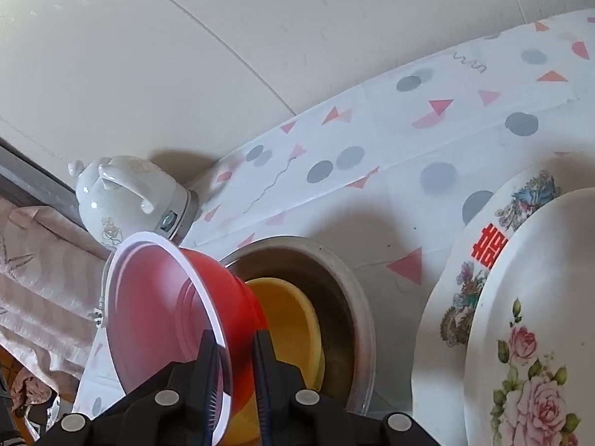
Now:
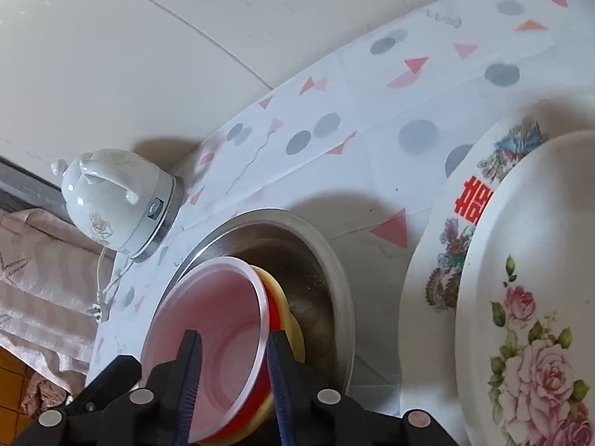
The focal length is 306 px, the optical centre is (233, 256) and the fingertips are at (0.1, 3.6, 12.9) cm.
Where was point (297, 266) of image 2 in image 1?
[319, 293]
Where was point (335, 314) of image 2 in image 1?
[356, 342]
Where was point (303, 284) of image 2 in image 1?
[322, 312]
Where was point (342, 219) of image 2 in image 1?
[360, 252]
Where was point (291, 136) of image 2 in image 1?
[313, 164]
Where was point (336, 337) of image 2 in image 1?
[356, 364]
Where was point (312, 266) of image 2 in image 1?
[334, 295]
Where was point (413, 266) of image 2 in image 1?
[430, 304]
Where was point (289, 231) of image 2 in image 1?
[314, 260]
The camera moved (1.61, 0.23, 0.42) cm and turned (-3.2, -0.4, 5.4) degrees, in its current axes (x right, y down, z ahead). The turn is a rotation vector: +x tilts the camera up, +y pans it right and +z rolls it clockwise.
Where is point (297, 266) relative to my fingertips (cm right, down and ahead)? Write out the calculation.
In image 1: (319, 293)
Lens distortion: too large to triangulate
Depth by eye ≈ 16.7 cm
Right of the camera = (x − centre x) × depth ÷ focal length = (297 − 233) × 16.7 ÷ 306 = 3.5 cm
Down from the camera = (y − centre y) × depth ÷ focal length = (266 − 256) × 16.7 ÷ 306 = 0.5 cm
Offset = (right, down, depth) − fingertips = (3.5, 0.5, 16.7) − (0.1, 3.6, 12.9) = (3.4, -3.1, 3.8) cm
Between the fingers? no
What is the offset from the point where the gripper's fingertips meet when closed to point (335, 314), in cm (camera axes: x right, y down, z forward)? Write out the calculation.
In image 1: (356, 342)
Lens distortion: too large to triangulate
Depth by eye ≈ 11.8 cm
Right of the camera ≈ 4.2 cm
Down from the camera ≈ 2.3 cm
Offset = (right, down, depth) − fingertips = (4.2, 2.3, 11.8) − (0.1, 3.6, 12.9) = (4.1, -1.3, -1.1) cm
Between the fingers? maybe
